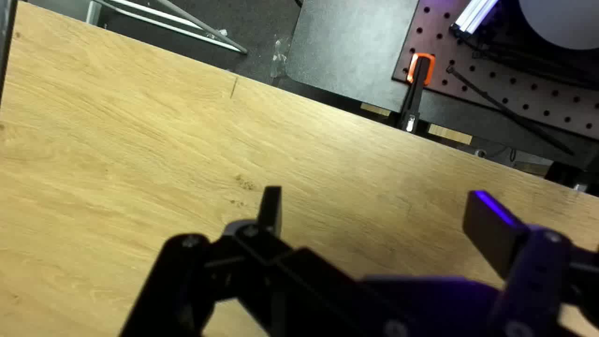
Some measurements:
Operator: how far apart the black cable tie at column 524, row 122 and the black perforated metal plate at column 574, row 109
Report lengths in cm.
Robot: 5.6
